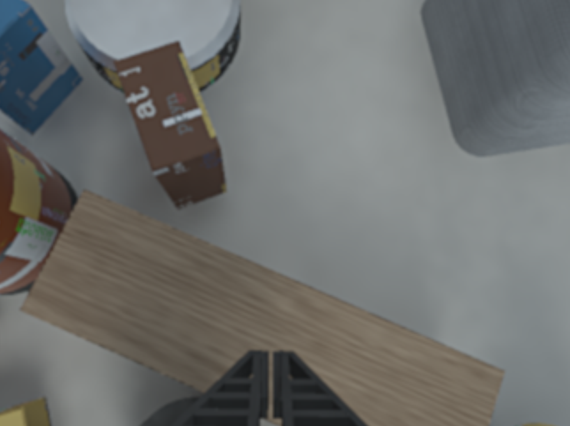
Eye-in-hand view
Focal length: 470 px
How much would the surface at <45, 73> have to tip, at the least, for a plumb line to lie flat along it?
0°

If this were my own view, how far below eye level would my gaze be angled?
78°

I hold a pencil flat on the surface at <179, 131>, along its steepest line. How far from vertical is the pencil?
90°

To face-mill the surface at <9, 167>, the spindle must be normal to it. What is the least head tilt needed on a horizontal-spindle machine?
0°

